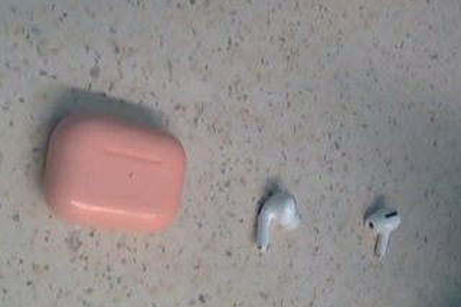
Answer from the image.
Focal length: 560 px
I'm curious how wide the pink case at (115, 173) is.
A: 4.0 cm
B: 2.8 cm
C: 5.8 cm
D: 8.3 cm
C
